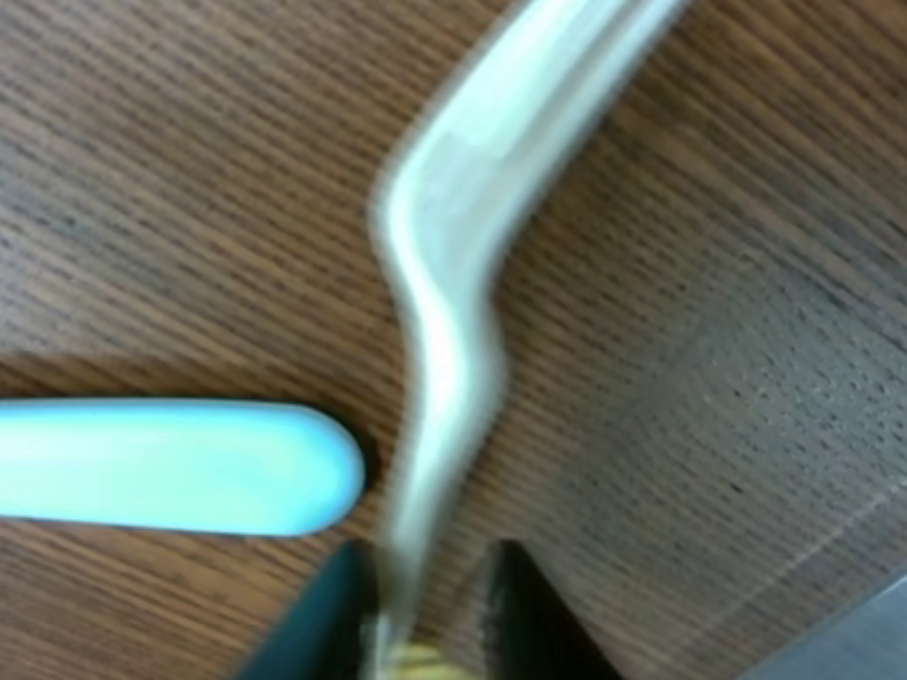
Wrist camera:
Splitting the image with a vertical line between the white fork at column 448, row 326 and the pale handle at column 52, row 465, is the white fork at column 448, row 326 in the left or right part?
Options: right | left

right

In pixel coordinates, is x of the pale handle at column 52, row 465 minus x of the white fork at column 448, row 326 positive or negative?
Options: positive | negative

negative

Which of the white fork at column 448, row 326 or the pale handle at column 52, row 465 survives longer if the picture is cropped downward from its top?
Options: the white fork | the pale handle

the pale handle

